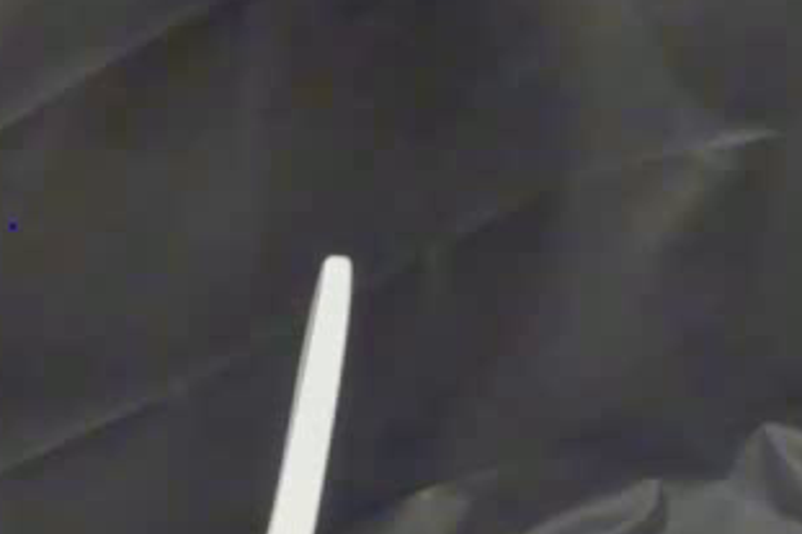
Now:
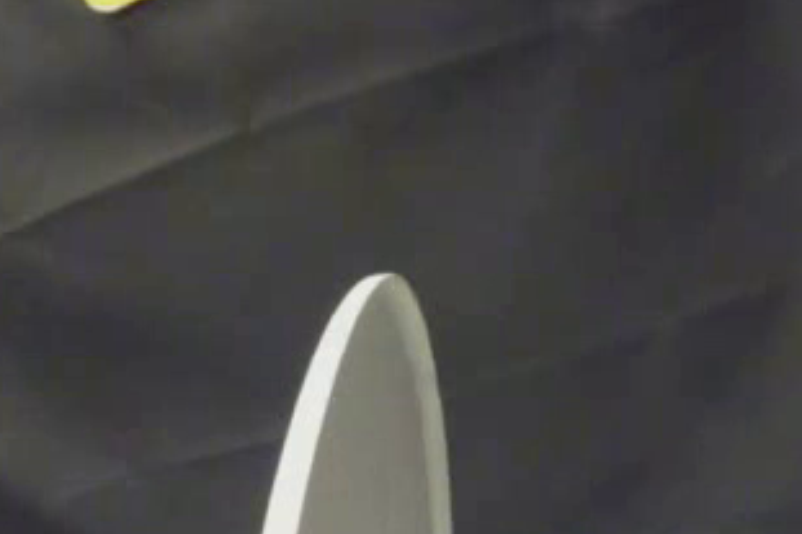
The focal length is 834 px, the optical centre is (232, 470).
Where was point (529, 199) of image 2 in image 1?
[253, 163]
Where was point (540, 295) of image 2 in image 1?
[288, 253]
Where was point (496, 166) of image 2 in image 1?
[211, 137]
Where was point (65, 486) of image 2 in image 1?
out of view
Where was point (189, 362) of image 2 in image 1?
out of view
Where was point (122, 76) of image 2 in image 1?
out of view
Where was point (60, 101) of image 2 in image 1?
out of view
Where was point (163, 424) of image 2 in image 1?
out of view
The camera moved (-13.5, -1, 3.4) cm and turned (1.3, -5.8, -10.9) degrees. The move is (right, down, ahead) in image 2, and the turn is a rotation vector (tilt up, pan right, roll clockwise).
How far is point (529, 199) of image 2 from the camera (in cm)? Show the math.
In image 1: (253, 163)
Lens distortion: too large to triangulate
Depth by eye ≈ 78.0 cm
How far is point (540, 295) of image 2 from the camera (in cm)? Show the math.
In image 1: (288, 253)
Lens distortion: too large to triangulate
Depth by eye ≈ 84.8 cm
